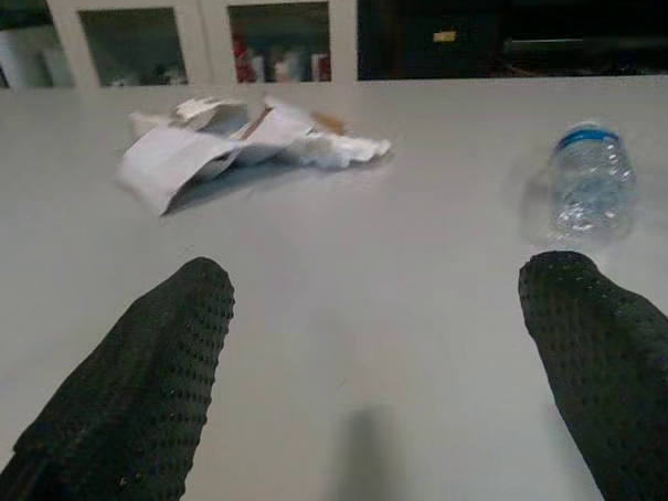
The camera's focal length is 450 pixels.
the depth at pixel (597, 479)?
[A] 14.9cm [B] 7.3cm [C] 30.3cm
B
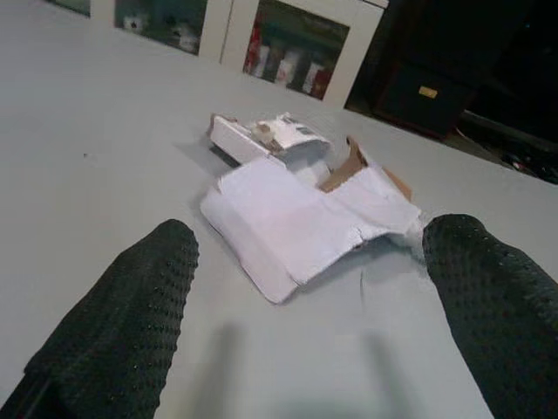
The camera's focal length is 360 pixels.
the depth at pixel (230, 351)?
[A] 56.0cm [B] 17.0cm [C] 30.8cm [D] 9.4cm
B
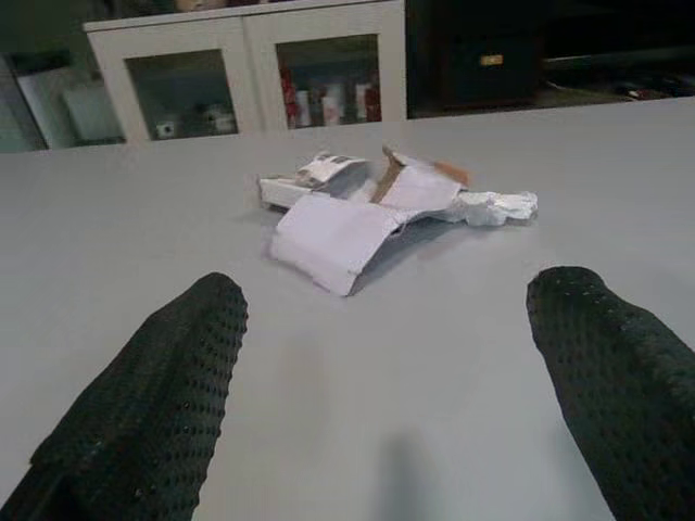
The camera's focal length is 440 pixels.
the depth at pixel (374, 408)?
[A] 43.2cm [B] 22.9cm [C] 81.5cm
B
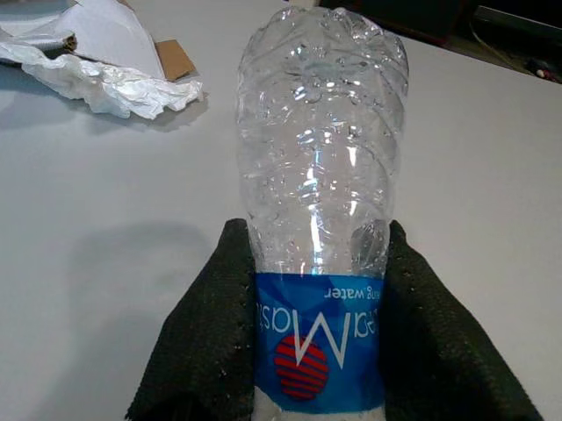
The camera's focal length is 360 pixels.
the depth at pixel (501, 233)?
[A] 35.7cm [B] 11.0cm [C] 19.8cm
C
